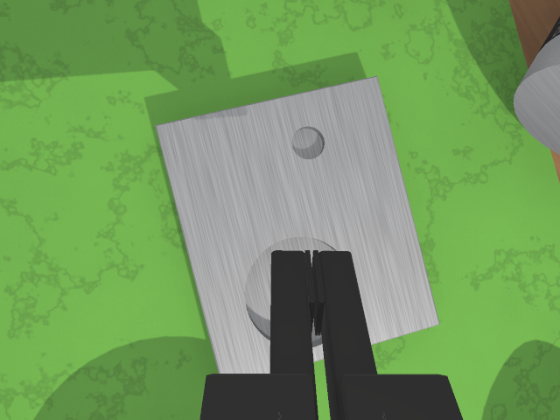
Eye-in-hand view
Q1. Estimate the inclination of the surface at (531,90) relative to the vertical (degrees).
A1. 0

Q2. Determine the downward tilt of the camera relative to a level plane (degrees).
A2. 83

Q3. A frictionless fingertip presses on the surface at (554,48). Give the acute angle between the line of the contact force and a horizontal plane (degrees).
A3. 3

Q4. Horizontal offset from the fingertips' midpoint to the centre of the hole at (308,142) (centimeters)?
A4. 4

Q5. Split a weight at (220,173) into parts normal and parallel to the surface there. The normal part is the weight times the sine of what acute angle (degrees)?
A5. 90

